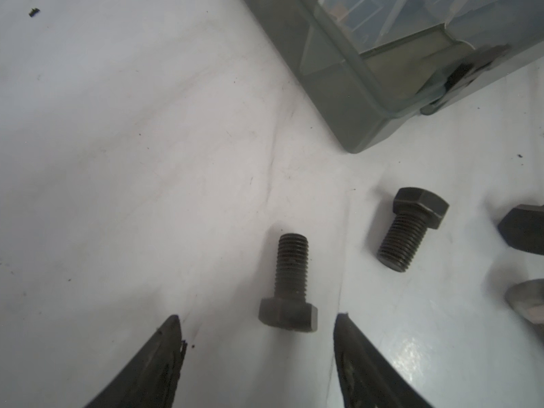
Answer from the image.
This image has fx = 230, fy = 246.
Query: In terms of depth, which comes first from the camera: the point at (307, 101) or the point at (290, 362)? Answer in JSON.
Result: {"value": "point at (290, 362)"}
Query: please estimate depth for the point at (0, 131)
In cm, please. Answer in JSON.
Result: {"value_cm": 12.4}
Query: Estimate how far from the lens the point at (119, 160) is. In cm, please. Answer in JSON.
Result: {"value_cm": 12.8}
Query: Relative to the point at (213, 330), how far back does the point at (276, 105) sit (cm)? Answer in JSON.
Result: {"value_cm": 4.4}
